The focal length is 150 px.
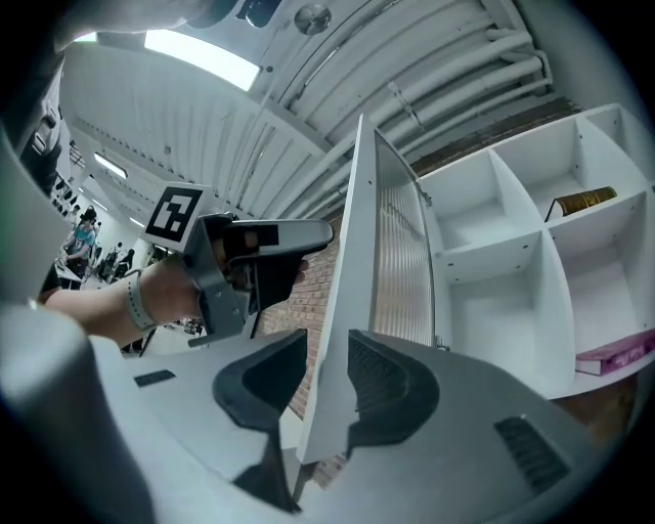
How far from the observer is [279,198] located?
2.08 metres

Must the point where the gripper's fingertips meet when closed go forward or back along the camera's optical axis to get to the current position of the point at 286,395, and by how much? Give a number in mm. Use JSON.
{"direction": "back", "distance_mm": 39}

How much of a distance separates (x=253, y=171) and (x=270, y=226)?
82.30 inches

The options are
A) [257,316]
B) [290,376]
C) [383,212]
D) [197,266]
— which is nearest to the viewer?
[290,376]

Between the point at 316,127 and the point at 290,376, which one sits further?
the point at 316,127

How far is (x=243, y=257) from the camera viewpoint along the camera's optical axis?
0.14m

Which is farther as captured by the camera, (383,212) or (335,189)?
(335,189)

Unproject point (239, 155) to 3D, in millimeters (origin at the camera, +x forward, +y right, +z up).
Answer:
(1496, -1023, 1207)

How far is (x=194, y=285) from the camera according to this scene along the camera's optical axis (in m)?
0.11

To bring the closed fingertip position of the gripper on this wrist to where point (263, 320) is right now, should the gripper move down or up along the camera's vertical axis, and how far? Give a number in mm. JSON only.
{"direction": "down", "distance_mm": 756}

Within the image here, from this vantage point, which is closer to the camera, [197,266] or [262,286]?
[197,266]

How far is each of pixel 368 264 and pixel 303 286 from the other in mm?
1291

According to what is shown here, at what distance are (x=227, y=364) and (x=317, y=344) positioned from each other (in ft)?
3.44

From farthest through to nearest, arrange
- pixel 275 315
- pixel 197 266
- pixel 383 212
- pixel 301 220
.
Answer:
pixel 275 315 → pixel 383 212 → pixel 301 220 → pixel 197 266

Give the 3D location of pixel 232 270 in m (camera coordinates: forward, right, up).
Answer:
(0.152, -0.101, -0.015)

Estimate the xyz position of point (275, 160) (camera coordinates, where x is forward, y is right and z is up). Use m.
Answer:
(1.536, -0.572, 1.094)

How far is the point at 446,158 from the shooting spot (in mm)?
736

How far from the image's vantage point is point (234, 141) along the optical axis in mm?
1338

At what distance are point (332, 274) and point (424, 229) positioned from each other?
0.86 meters

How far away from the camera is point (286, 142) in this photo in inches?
52.61

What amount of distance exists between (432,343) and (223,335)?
1.061 ft

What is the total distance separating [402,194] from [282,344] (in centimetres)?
34.5

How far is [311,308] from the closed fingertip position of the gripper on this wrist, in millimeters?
1117

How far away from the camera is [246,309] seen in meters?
0.14

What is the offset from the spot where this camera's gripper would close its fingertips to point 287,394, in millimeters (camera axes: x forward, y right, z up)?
(-38, -15, -24)

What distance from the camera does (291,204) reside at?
5.326 feet

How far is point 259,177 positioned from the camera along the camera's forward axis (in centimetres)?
179.7
